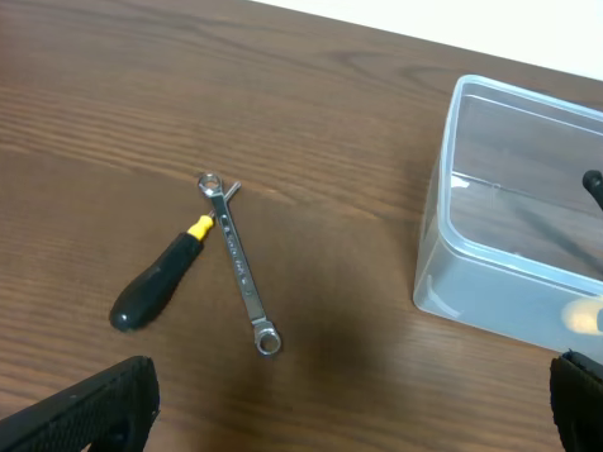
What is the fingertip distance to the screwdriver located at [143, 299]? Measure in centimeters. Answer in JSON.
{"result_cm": 22}

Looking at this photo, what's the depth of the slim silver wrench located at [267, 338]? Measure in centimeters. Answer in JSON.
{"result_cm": 27}

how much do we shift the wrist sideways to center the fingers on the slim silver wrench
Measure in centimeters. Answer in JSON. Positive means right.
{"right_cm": -6}

